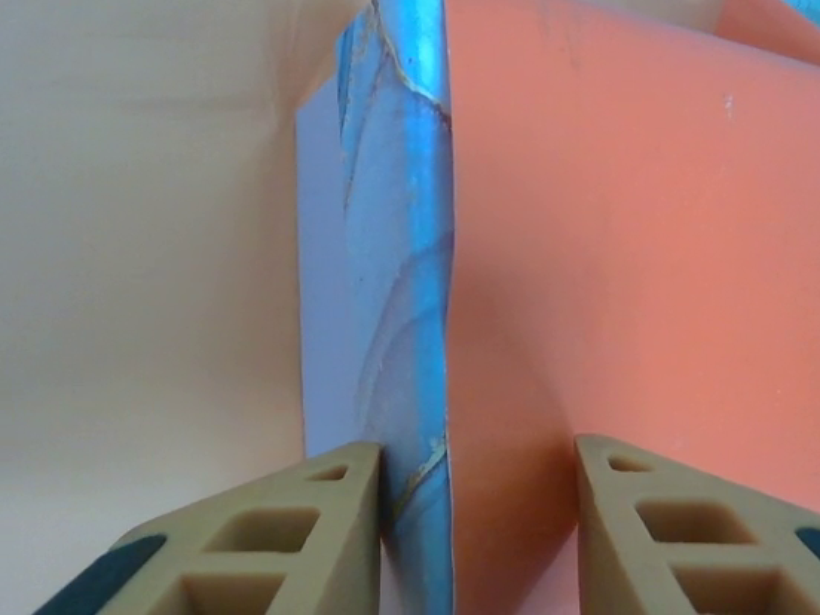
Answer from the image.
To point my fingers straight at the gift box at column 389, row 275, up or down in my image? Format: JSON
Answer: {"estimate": "up"}
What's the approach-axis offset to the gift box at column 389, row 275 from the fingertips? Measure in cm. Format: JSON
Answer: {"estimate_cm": 0.8}
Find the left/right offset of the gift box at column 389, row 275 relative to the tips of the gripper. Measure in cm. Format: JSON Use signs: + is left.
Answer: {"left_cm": 1.3}
